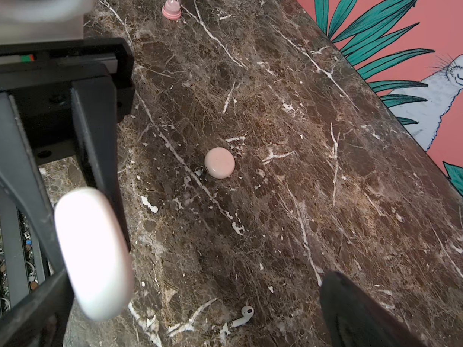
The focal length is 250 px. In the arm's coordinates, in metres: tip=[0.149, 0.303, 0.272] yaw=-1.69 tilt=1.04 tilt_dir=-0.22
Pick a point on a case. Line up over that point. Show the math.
Case: pixel (92, 250)
Going straight down, the gripper lands at: (155, 303)
Error right in the image ~ -0.037 m
Error up in the image ~ 0.010 m
Image right, in the arm's axes = (cos(yaw), sin(yaw)) = (cos(-1.69), sin(-1.69)) = (-0.119, -0.993)
Image up, in the arm's axes = (-sin(yaw), cos(yaw)) = (0.993, -0.119)
Move = error right * image right + error up * image up = -0.037 * (-0.119, -0.993) + 0.010 * (0.993, -0.119) = (0.014, 0.036) m
Goal = tip + move = (0.149, 0.303) + (0.014, 0.036) = (0.163, 0.339) m
Distance to move = sqrt(0.014**2 + 0.036**2) = 0.039 m
Lined up to begin with (within 0.02 m)? 0.039 >= 0.02, so no
